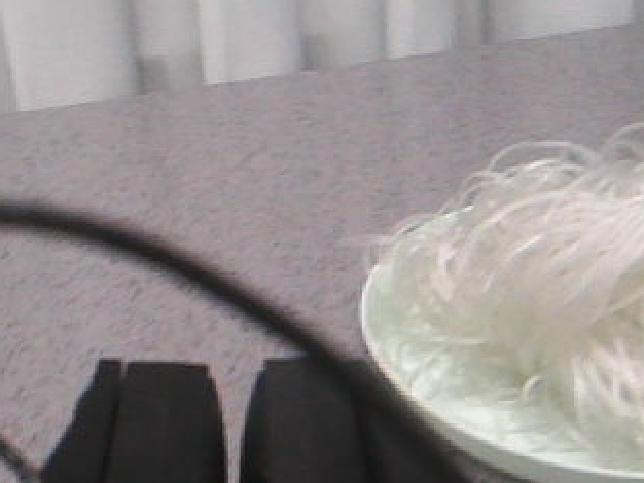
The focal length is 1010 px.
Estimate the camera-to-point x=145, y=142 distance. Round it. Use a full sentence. From the viewpoint of this photo, point x=145, y=142 is 0.61 m away.
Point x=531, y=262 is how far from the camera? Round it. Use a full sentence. The range from the camera to point x=531, y=262 is 0.34 m.
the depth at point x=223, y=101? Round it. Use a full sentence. Point x=223, y=101 lies at roughly 0.66 m from the camera.
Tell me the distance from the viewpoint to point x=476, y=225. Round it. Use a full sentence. In camera coordinates, point x=476, y=225 has a depth of 0.37 m.
